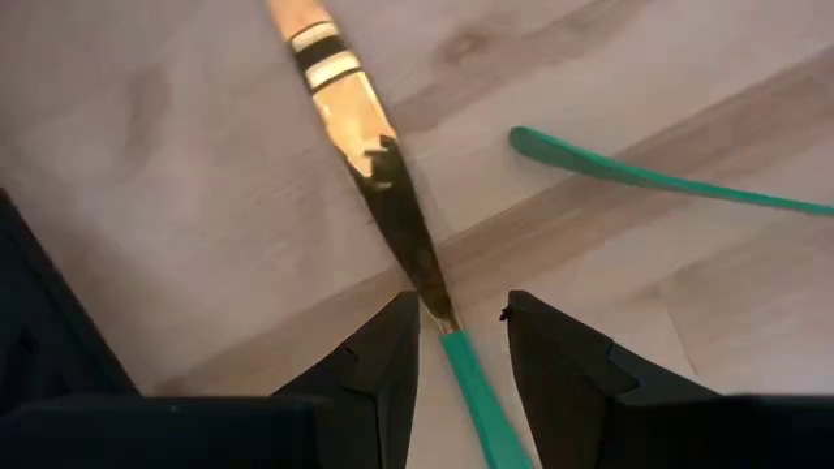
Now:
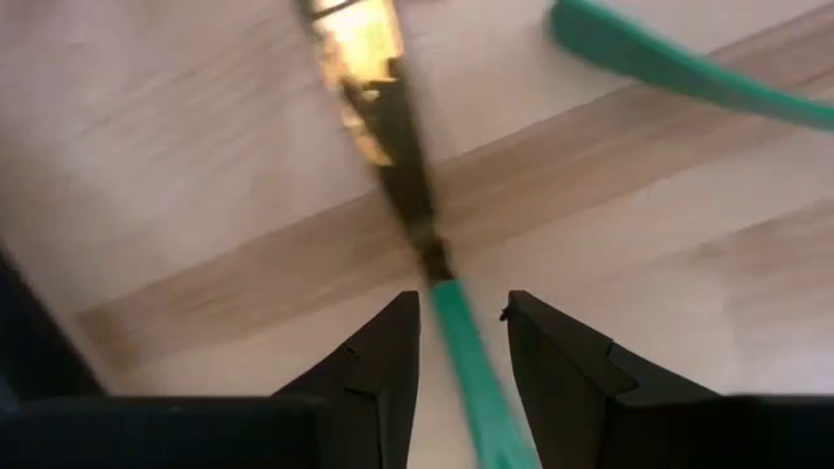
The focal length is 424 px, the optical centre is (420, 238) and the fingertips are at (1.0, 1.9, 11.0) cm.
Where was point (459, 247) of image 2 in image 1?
[461, 304]
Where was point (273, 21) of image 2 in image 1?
[313, 150]
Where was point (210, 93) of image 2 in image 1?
[267, 203]
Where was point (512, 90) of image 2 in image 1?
[490, 185]
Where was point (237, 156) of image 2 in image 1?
[287, 248]
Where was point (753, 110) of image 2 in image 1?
[661, 188]
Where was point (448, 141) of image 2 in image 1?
[446, 225]
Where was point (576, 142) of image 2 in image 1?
[542, 217]
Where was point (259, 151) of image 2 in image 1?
[305, 242]
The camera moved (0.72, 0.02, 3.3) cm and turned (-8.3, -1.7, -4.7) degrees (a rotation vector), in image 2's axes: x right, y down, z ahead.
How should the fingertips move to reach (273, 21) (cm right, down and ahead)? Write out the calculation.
Match in image 1: (313, 150)
Lens distortion: small
Corrected for the turn = (313, 150) rotated by (8.3, 1.7, 4.7) degrees = (332, 76)
Parallax in x = 332 - 273 = 59 px
Pixels from centre = 332 - 420 = -88 px
Depth = (focal length * move right - pixels from centre * move ahead) / parallax = (424 * 0.72 - (-88) * 3.3) / 59 = (305.28 - (-290.4)) / 59 = 595.68 / 59 = 10.1 cm
Right of the camera = (x - centre x) * depth / focal length = (273 - 420) * 10.1 / 424 = -3.5 cm
Down from the camera = (y - centre y) * depth / focal length = (21 - 238) * 10.1 / 424 = -5.2 cm
From the fingertips = (right, down, depth) - fingertips = (-3.5, -5.2, 10.1) - (1.0, 1.9, 11.0) = (-4.5, -7.1, -0.9) cm
Between the fingers? no
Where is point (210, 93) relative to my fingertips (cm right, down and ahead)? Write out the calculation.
Match in image 1: (267, 203)
Lens distortion: small
Corrected for the turn = (267, 203) rotated by (8.3, 1.7, 4.7) degrees = (283, 128)
Parallax in x = 283 - 210 = 73 px
Pixels from centre = 283 - 420 = -137 px
Depth = (focal length * move right - pixels from centre * move ahead) / parallax = (424 * 0.72 - (-137) * 3.3) / 73 = (305.28 - (-452.1)) / 73 = 757.38 / 73 = 10.4 cm
Right of the camera = (x - centre x) * depth / focal length = (210 - 420) * 10.4 / 424 = -5.2 cm
Down from the camera = (y - centre y) * depth / focal length = (93 - 238) * 10.4 / 424 = -3.6 cm
From the fingertips = (right, down, depth) - fingertips = (-5.2, -3.6, 10.4) - (1.0, 1.9, 11.0) = (-6.2, -5.5, -0.6) cm
Between the fingers? no
